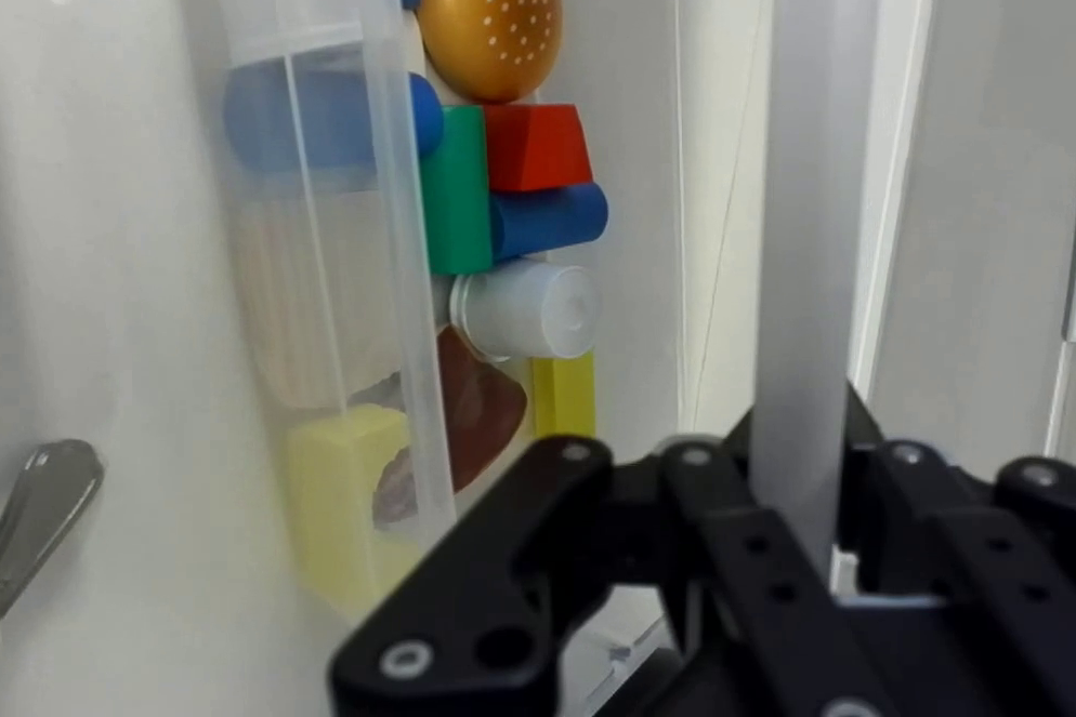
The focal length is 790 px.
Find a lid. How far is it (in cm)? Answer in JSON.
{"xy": [816, 209], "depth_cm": 11.6}
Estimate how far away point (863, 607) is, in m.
0.091
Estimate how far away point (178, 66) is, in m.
0.229
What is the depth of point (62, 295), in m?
0.215
